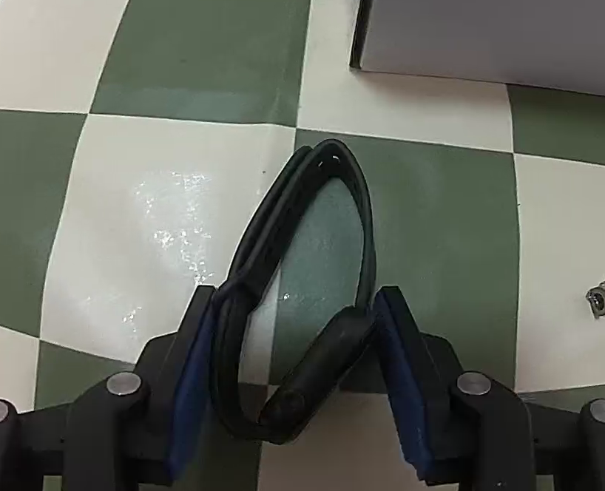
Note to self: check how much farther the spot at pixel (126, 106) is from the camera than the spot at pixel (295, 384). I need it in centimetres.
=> 3.0 cm
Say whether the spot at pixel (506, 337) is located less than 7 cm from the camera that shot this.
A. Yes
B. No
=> B. No
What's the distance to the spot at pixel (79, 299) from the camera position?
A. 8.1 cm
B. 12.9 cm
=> B. 12.9 cm
